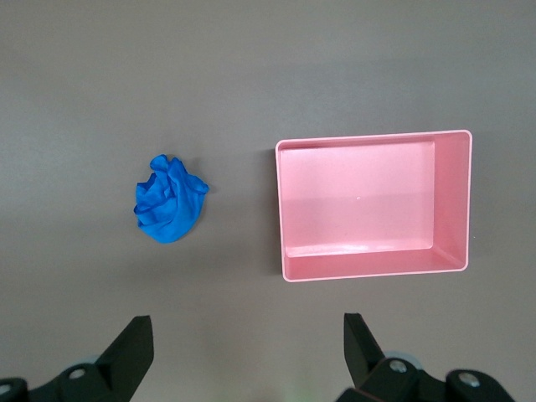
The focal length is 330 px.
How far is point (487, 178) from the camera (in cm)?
62.1
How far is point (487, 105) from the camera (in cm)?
60.0
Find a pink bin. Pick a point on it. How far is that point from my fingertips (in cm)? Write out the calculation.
Where the fingertips would meet: pixel (248, 320), depth ≈ 16.4 cm
Pink bin: pixel (374, 205), depth ≈ 63.4 cm
Forward = object depth − fingertip depth = 63.4 − 16.4 = 47.0 cm
Right of the fingertips ≈ 21.6 cm
Down from the fingertips ≈ -5.3 cm
Straight-line distance = √(forward² + right² + down²) = √(47.0² + 21.6² + (-5.3)²) = 52.0 cm
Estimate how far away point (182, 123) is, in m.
0.61
